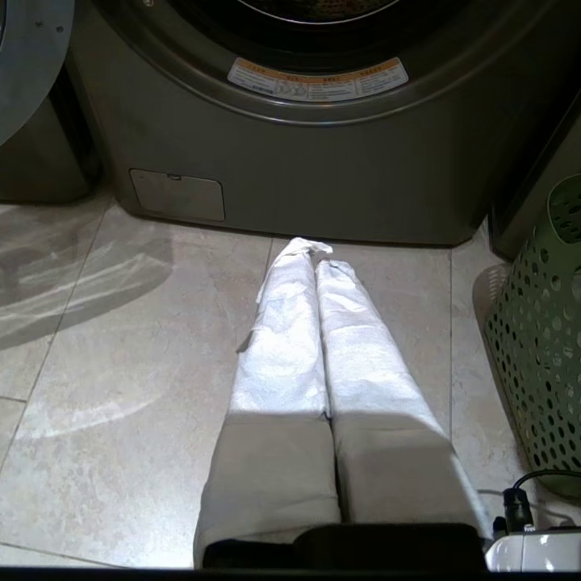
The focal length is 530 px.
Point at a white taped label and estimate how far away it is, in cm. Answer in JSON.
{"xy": [349, 85], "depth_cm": 69.9}
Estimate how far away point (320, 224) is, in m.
0.923
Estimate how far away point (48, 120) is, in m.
0.826
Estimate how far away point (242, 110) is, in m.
0.724
